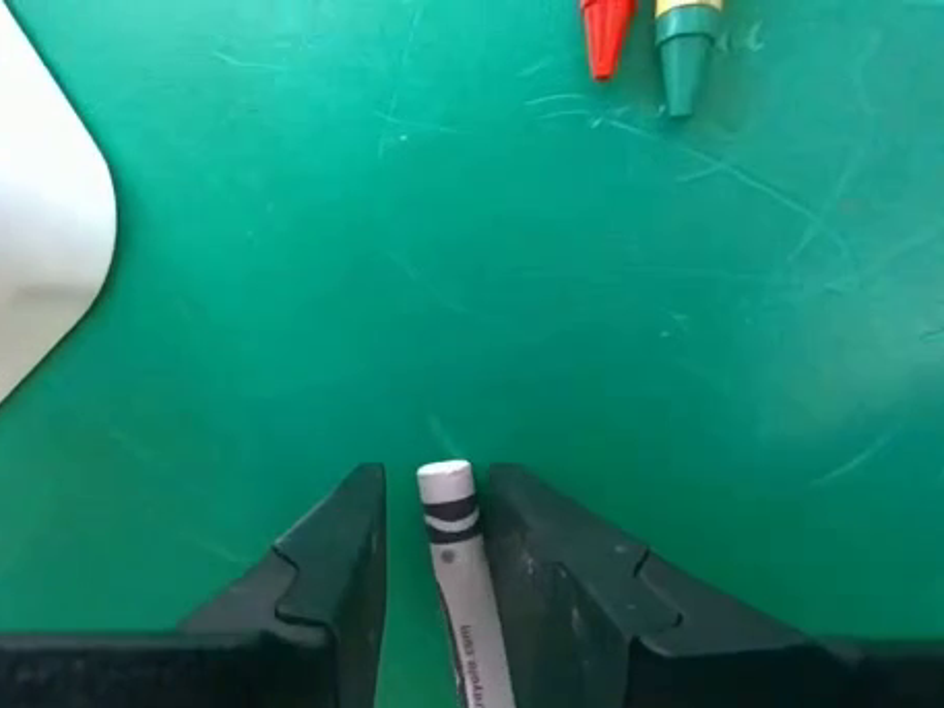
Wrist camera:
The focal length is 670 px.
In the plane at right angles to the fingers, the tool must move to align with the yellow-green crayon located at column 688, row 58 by 32 mm right and 65 mm up.
